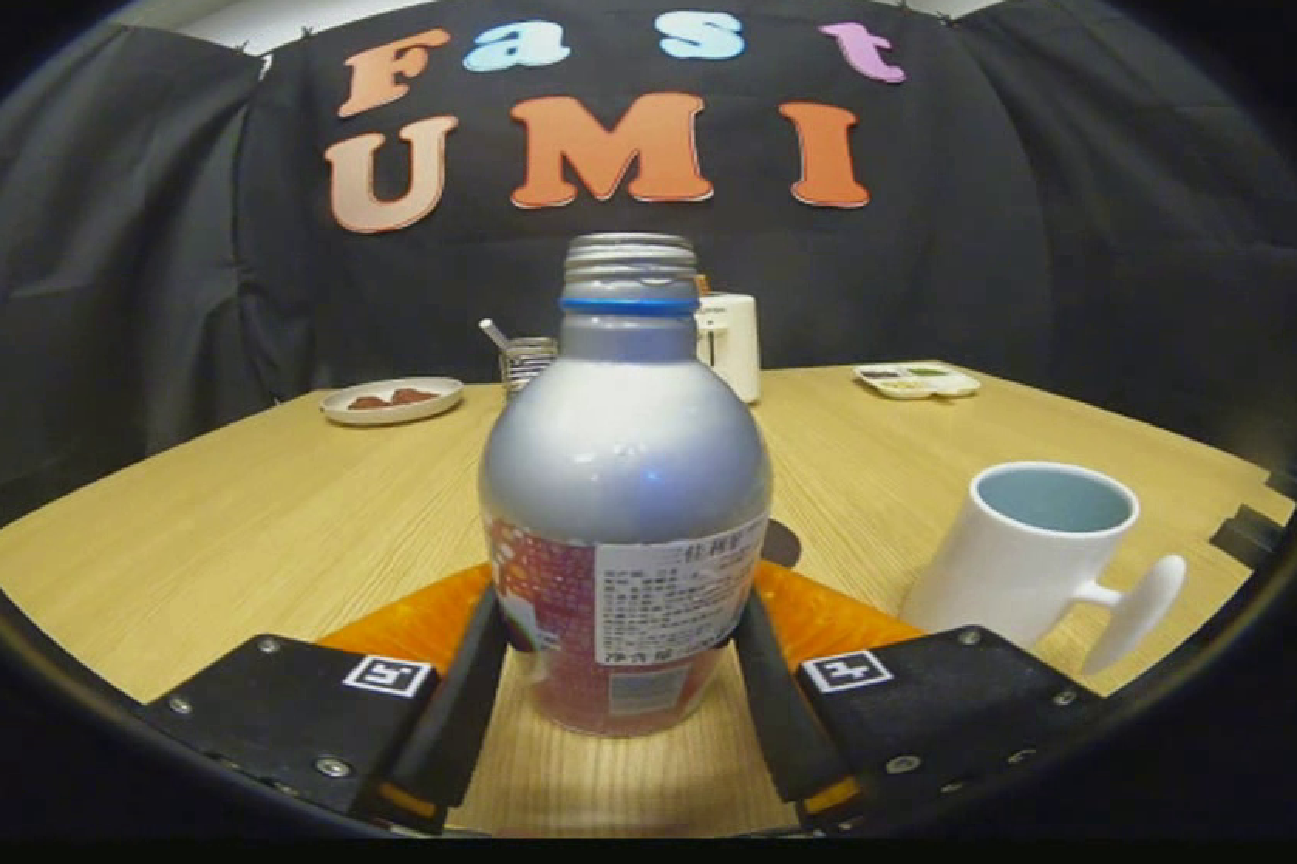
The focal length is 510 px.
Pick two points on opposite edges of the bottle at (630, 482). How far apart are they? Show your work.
Actual size ≈ 5.9 cm
Opposite edges: (482, 508), (767, 459)
Size in the image = √((767 - 482)² + (508 - 459)²) = 289 px
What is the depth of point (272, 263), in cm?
81.9
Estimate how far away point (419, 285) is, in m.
0.84
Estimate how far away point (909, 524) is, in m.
0.26
